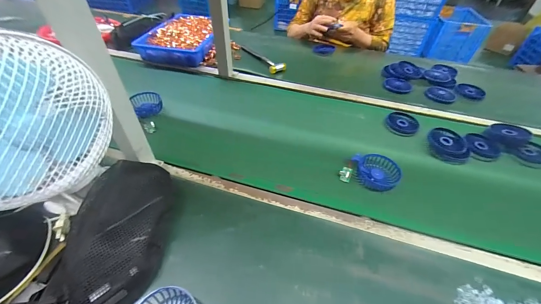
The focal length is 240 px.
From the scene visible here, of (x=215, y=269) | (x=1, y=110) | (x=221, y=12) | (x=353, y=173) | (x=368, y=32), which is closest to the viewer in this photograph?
(x=1, y=110)

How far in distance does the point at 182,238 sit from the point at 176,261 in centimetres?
3.8

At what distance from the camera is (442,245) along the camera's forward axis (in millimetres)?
434

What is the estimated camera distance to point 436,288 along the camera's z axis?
0.379 metres

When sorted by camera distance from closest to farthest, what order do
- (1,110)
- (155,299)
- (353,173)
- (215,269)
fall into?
1. (1,110)
2. (155,299)
3. (215,269)
4. (353,173)

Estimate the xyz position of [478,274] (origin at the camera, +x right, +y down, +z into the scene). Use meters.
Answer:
(0.340, 0.202, 0.397)

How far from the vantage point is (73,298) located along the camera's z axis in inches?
12.85

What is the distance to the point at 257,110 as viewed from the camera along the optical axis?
86.9 centimetres

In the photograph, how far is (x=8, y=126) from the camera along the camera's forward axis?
250 millimetres

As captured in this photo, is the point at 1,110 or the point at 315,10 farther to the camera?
the point at 315,10

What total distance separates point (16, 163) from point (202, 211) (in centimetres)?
26.1

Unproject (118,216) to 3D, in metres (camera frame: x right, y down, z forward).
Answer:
(-0.237, 0.101, 0.378)

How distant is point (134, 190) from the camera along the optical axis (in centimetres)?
40.6

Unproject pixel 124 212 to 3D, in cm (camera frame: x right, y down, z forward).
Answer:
(-23.2, 9.6, 38.6)

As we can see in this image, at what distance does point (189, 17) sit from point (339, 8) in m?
0.644

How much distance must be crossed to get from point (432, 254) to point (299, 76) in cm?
97.5

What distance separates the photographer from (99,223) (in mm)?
358

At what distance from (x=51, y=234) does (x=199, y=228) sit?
242 mm

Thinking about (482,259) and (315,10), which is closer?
(482,259)

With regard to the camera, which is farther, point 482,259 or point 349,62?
point 349,62

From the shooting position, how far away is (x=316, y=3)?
108.0 centimetres

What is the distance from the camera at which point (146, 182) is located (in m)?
0.423

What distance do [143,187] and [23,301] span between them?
0.708ft
